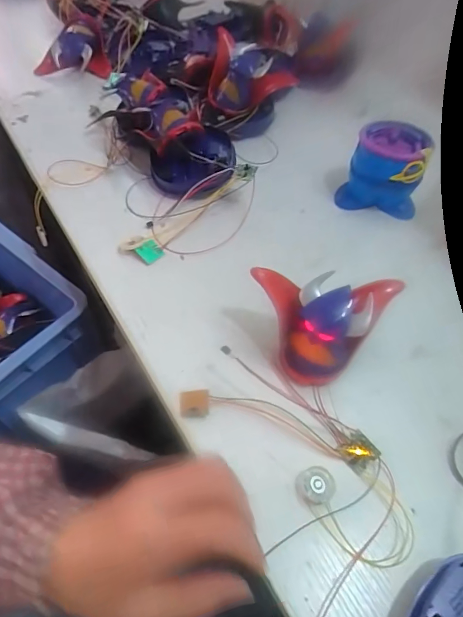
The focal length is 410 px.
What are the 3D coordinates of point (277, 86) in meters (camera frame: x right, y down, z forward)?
(0.062, -0.303, 0.566)

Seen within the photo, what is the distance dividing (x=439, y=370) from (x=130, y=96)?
0.495 metres

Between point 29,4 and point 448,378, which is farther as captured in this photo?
point 29,4

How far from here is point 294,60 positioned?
0.668 metres

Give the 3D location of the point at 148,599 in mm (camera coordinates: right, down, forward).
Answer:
(-43, 152, 216)

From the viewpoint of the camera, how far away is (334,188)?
0.521m

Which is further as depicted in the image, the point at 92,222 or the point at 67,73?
the point at 67,73

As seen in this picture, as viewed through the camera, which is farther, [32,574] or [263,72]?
[263,72]

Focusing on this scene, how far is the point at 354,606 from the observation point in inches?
10.83

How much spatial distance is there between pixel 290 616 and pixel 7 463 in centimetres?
21.9

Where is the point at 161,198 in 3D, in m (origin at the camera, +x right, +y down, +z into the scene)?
(-0.083, -0.131, 0.494)

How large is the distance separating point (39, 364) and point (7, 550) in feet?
0.955

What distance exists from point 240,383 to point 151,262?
16.8 centimetres

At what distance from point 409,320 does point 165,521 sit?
30.3 centimetres

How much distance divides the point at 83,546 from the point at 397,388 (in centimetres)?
27.4

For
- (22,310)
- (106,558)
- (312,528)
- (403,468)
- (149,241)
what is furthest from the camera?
(22,310)

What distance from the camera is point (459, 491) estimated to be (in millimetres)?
321

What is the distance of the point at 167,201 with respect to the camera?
0.488 metres

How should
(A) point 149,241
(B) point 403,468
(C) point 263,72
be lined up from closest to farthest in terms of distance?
1. (B) point 403,468
2. (A) point 149,241
3. (C) point 263,72

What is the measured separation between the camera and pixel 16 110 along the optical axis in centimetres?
61.3

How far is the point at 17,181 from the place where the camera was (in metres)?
0.786

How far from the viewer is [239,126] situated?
21.91 inches

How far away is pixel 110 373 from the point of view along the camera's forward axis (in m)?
0.535
